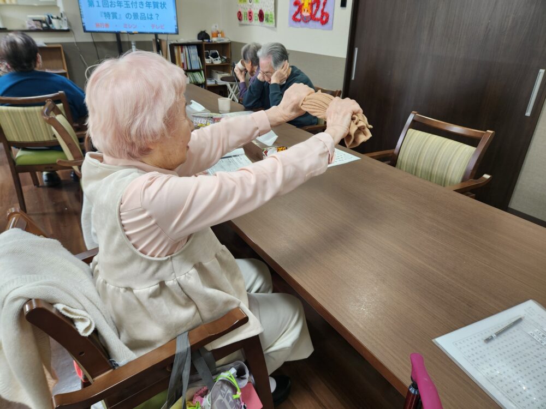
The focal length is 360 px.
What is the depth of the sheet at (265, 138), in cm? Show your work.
Opposite edges: (260, 143), (277, 135)
Physical size across the view ≈ 10.2 cm
Size in pixels = sqrt((277 - 260)^2 + (143 - 135)^2) = 19 px
Depth = focal length * physical size / size in pixels = 360 * 10.2 / 19 = 193.3 cm
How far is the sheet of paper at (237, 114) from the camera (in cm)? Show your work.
Opposite edges: (221, 116), (253, 111)
Physical size across the view ≈ 22.3 cm
Size in pixels = sqrt((253 - 221)^2 + (116 - 111)^2) = 32 px
Depth = focal length * physical size / size in pixels = 360 * 22.3 / 32 = 250.9 cm
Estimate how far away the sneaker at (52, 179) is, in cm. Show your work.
Opposite edges: (42, 179), (60, 179)
Physical size across the view ≈ 16.2 cm
Size in pixels = 60 - 42 = 18 px
Depth = focal length * physical size / size in pixels = 360 * 16.2 / 18 = 324.0 cm
